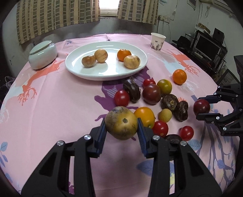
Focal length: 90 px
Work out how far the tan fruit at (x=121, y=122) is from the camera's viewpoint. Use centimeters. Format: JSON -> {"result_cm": 9.7}
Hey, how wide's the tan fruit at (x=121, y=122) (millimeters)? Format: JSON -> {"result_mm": 39}
